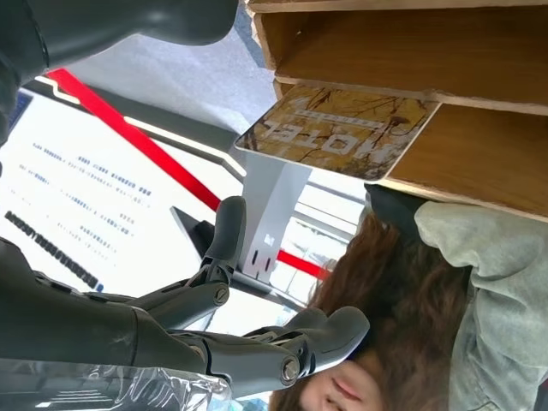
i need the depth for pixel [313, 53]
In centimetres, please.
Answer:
13.7 cm
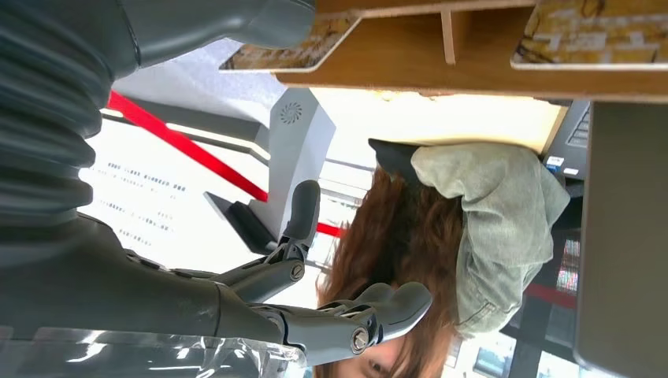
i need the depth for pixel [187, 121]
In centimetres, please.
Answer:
290.6 cm
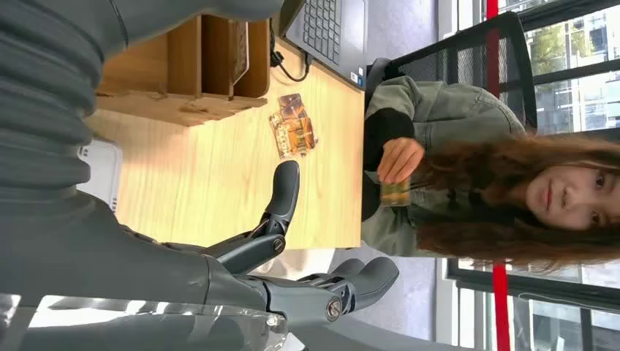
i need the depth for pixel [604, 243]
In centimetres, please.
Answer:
55.7 cm
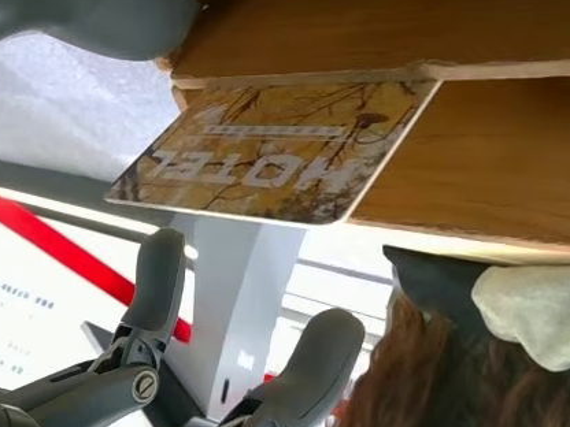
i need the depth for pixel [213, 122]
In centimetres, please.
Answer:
12.1 cm
